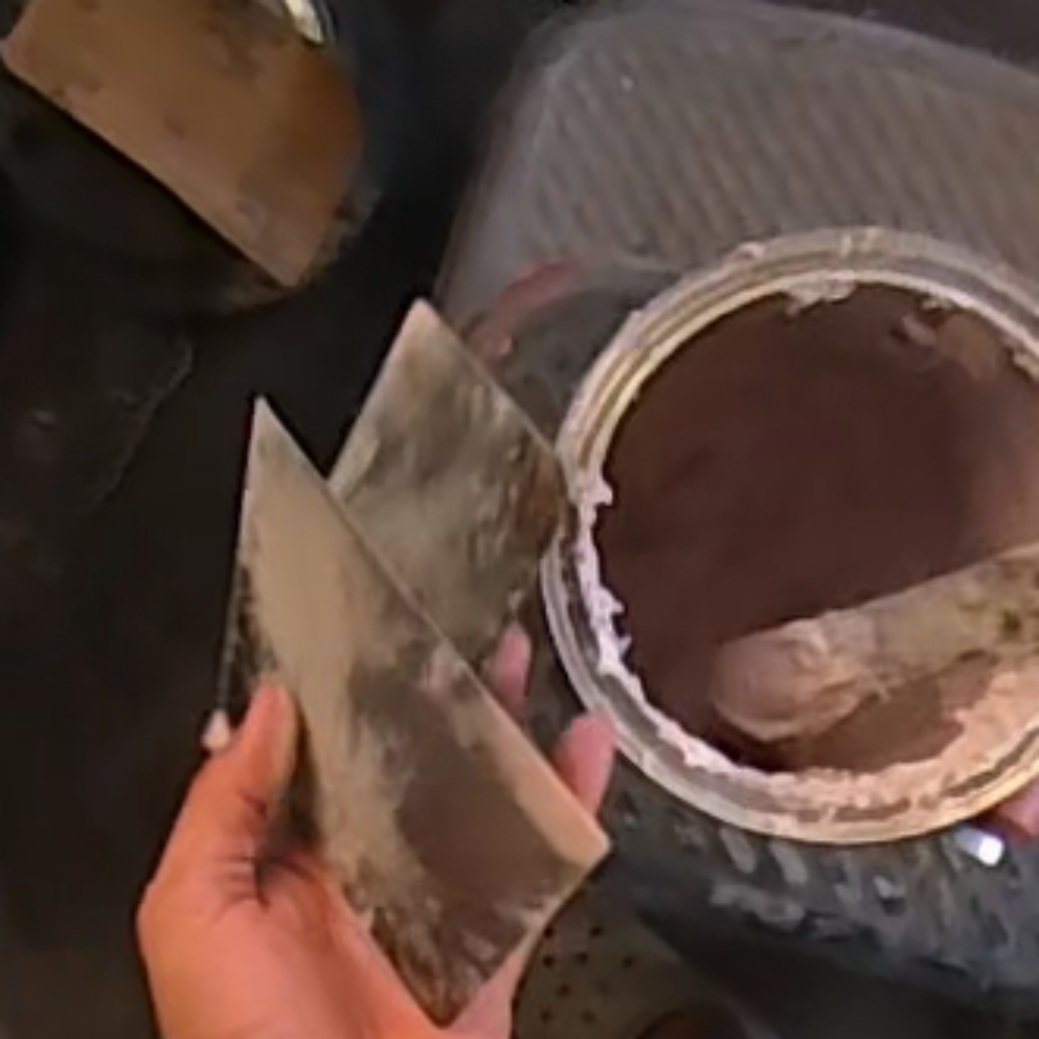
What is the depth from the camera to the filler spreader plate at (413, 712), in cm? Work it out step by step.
Edge pixels: (248, 429), (594, 870)
Physical size parallel to the image plane ≈ 13.8 cm
Size in pixels = √((594 − 248)² + (870 − 429)²) = 561 px
Focal length ≈ 1870 px
Distance from the camera = focal length × physical size / size in pixels = 1870 × 13.8 / 561 = 46.0 cm
